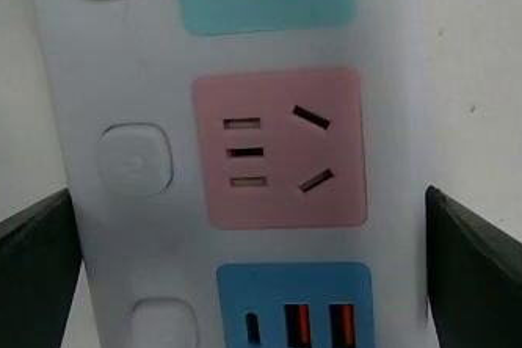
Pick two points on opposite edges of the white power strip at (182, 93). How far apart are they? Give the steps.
Real size ≈ 7.4 cm
Opposite edges: (55, 101), (418, 80)
Size in pixels = sqrt((418 - 55)^2 + (101 - 80)^2) = 364 px
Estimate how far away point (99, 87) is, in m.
0.126
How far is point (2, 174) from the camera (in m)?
0.166
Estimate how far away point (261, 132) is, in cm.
12.4
